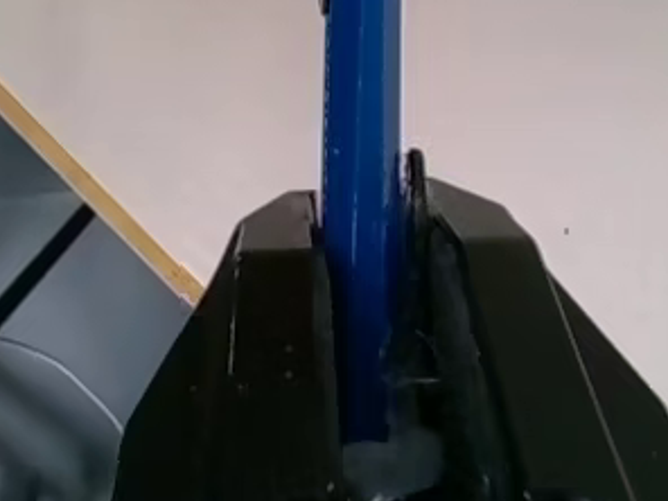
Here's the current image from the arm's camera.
Prompt: Estimate the distance from the camera to point <368, 384>. (Unit: centimetres)
Response: 7.9 centimetres

Prompt: So how far away from us is point <150, 470> in this picture, in centimetres?
Response: 6.4 centimetres

Prompt: does point <490, 267> sit further than 4 centimetres away from the lens
Answer yes or no.
Response: Yes

Prompt: Estimate how far from the lens point <289, 303> is. (Unit: centimetres)
Response: 7.5 centimetres

Prompt: Give me the range from the camera to point <493, 292>. (Unit: centimetres)
Response: 7.4 centimetres

Prompt: Distance of point <472, 289> from the lens, in centimetres?
Response: 7.4 centimetres

Prompt: Point <364, 251> is how far from the camera, in centimetres?
Response: 8.0 centimetres

Prompt: how far point <493, 292> from point <289, 303>
(Unit: centimetres)
Response: 1.7 centimetres

